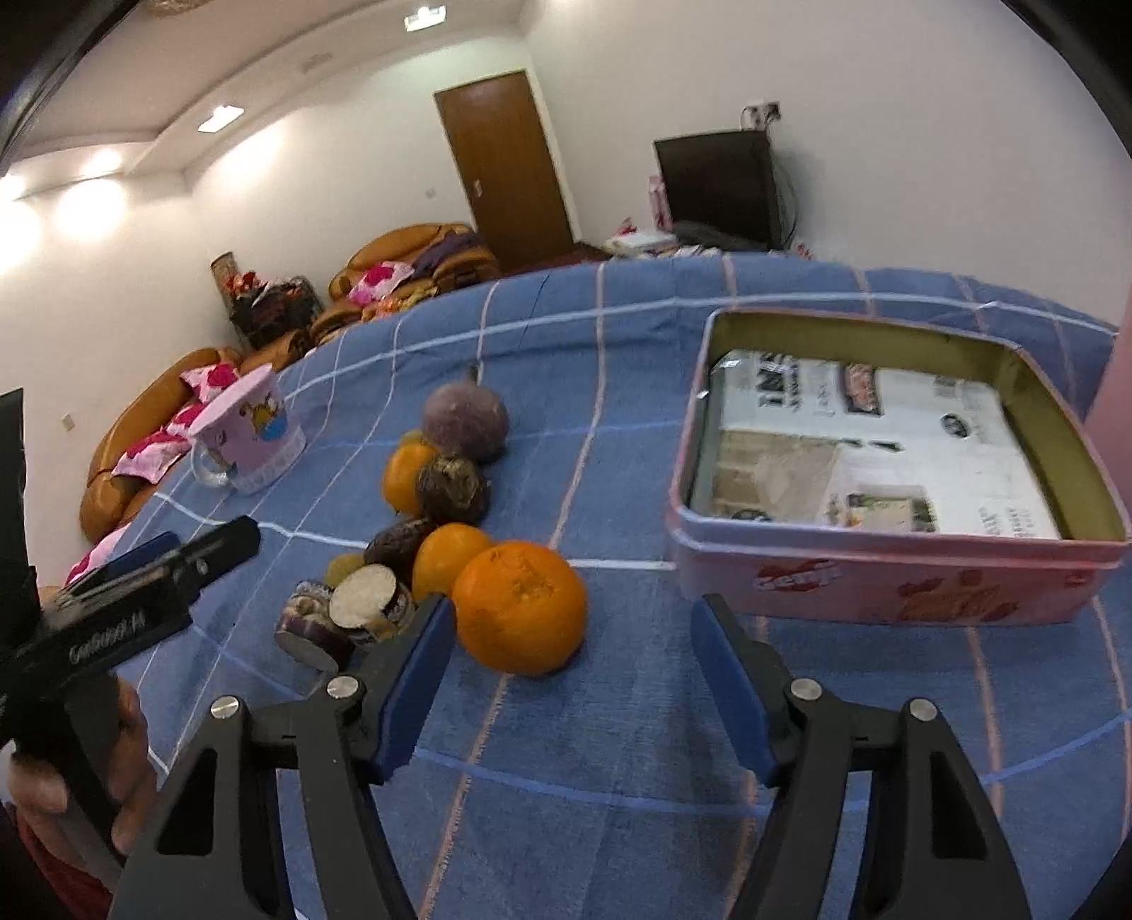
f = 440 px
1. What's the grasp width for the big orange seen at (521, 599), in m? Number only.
0.046
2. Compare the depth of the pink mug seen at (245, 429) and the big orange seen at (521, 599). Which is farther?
pink mug
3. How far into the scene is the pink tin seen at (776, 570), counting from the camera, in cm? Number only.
12.1
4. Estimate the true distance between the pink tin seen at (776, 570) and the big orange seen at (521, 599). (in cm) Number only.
8.0
